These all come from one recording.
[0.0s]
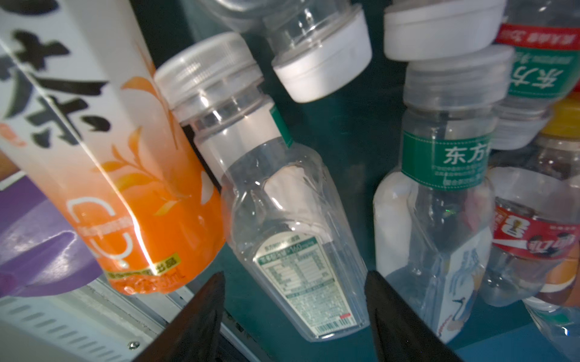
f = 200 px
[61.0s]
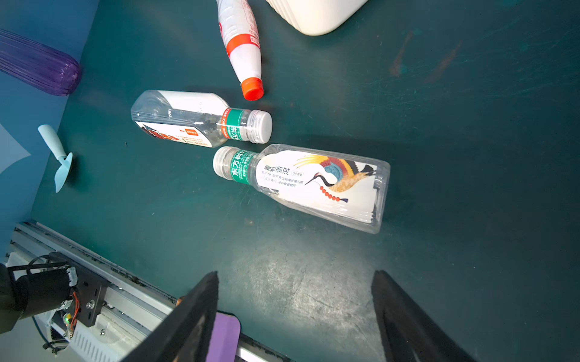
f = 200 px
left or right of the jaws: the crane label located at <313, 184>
right

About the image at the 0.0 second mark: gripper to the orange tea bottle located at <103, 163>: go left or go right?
left

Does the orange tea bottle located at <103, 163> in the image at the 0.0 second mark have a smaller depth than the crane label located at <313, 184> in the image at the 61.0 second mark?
yes

